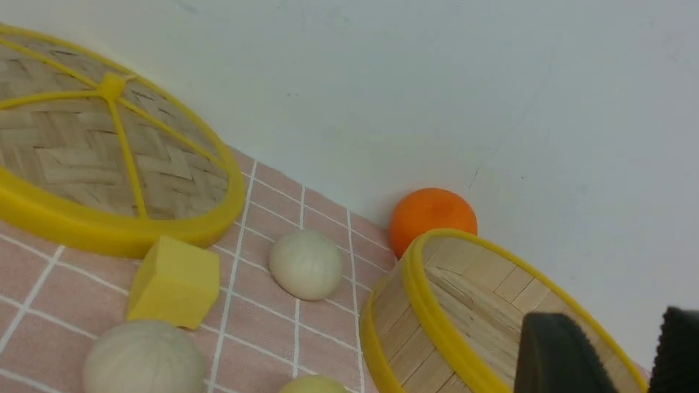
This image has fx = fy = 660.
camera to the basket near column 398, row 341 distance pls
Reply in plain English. 0.427 m or so.
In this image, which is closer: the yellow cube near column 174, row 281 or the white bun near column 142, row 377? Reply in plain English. Closer: the white bun
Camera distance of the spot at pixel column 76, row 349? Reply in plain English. Close to 0.318 m.
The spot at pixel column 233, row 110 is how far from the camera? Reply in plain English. It's roughly 0.568 m from the lens.
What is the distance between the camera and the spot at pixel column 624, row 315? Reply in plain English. It's 0.693 m away.
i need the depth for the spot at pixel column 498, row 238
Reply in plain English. About 0.641 m.
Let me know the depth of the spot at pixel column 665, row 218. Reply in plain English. That's 0.638 m.
